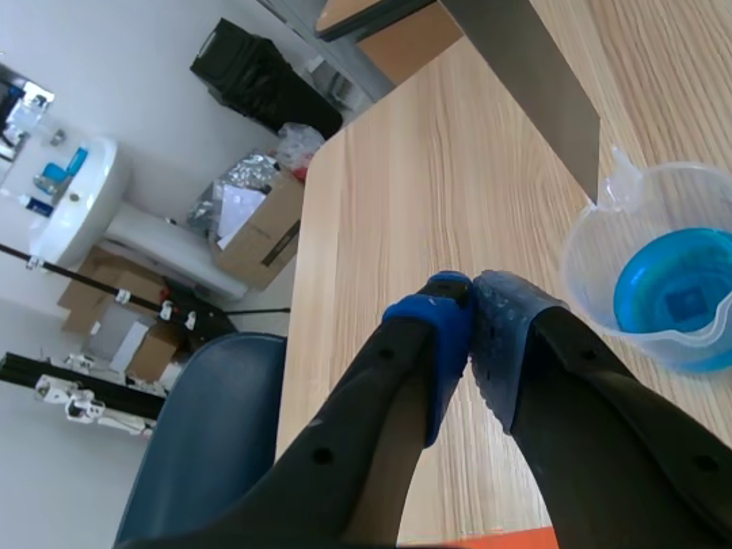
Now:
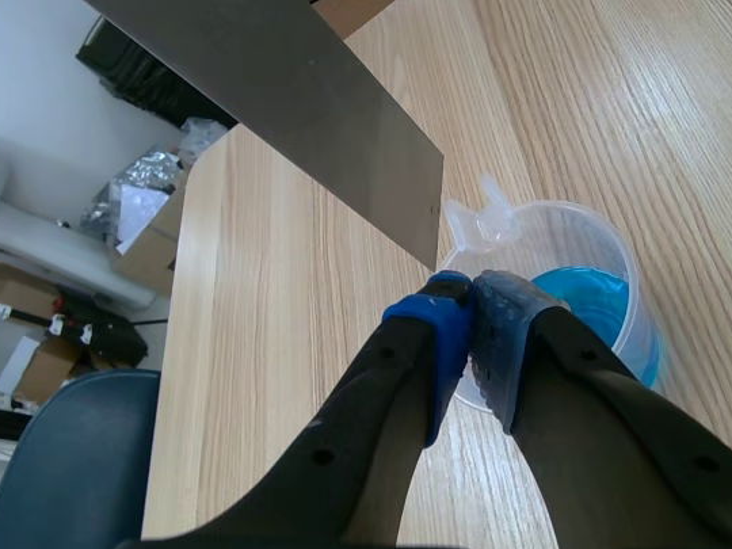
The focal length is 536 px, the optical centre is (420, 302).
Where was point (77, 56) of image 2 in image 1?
[191, 68]
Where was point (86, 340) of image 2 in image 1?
[190, 326]
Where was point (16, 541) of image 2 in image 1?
[168, 473]
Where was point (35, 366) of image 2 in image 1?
[145, 348]
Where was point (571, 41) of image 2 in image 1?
[686, 30]
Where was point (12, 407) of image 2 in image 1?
[126, 383]
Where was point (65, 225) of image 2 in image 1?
[172, 222]
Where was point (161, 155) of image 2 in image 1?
[260, 157]
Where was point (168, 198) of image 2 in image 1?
[265, 197]
